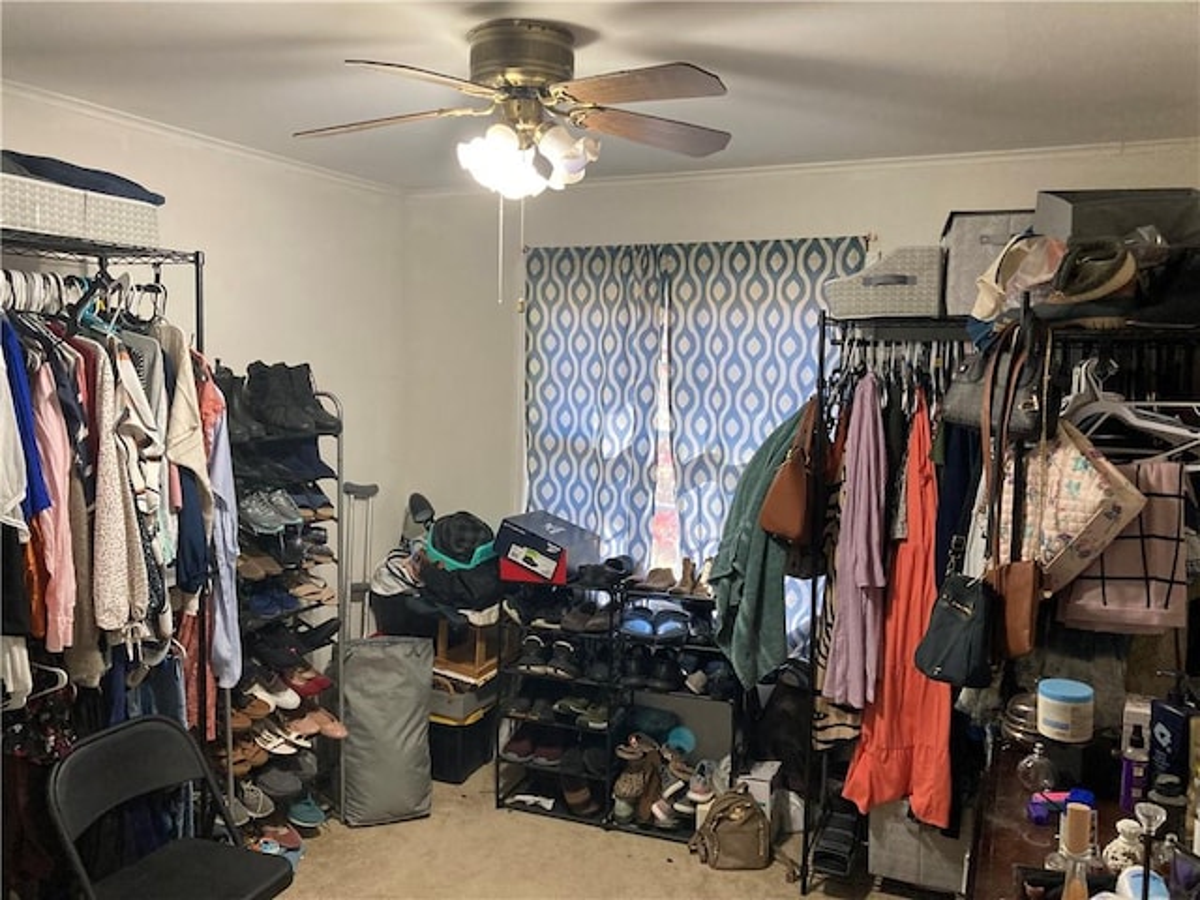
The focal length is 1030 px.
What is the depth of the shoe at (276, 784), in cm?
341.2
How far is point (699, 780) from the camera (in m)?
3.61
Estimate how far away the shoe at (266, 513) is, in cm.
327.3
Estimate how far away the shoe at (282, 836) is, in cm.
341.4
